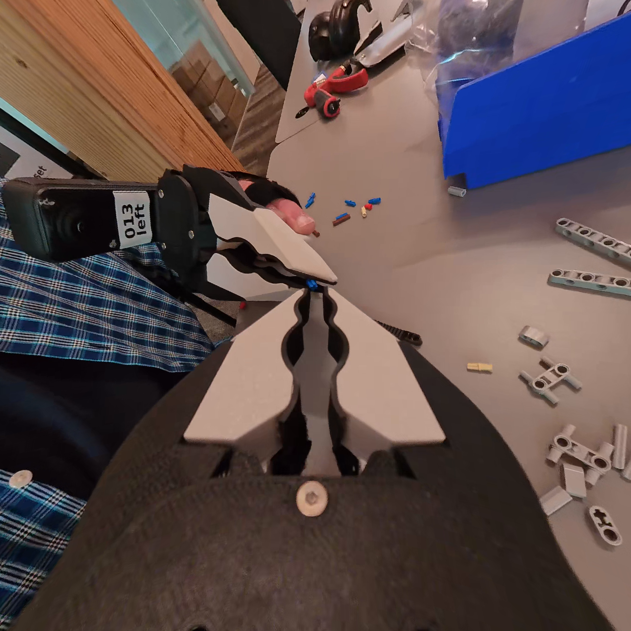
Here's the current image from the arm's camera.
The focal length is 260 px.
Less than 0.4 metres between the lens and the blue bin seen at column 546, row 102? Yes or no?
yes
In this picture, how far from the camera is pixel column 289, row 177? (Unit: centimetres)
46.4 centimetres
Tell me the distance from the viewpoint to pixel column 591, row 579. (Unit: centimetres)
13.1 centimetres
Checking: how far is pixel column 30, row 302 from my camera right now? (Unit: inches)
8.7 inches
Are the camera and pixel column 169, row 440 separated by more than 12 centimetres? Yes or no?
no
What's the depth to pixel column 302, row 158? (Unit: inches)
18.5 inches
